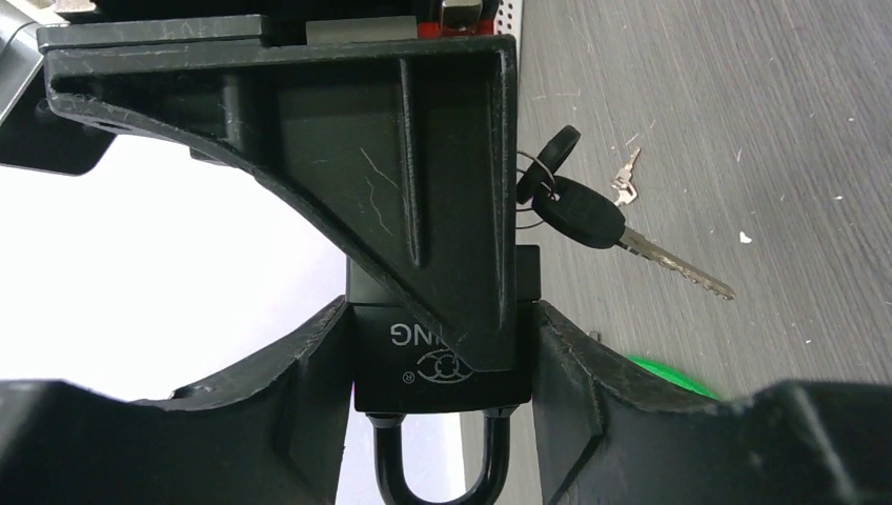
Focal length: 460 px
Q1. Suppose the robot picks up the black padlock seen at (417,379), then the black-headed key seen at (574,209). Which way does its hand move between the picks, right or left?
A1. Right.

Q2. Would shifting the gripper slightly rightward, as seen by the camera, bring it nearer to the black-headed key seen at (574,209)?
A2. Yes.

